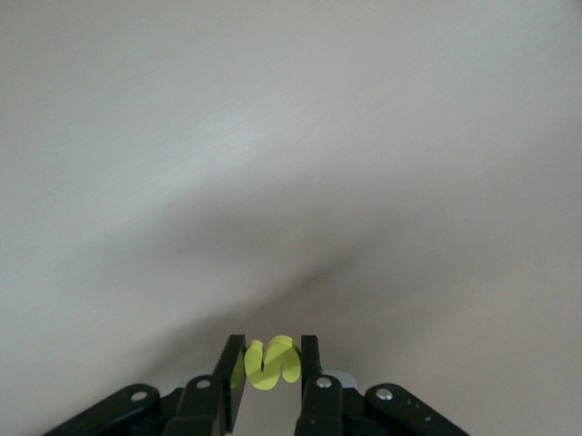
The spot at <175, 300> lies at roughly 19.0 centimetres from the camera.
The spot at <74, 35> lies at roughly 17.4 centimetres from the camera.
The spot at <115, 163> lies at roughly 18.1 centimetres from the camera.
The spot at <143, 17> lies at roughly 17.7 centimetres from the camera.
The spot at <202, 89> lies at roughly 18.3 centimetres from the camera.
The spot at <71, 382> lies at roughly 18.6 centimetres from the camera.
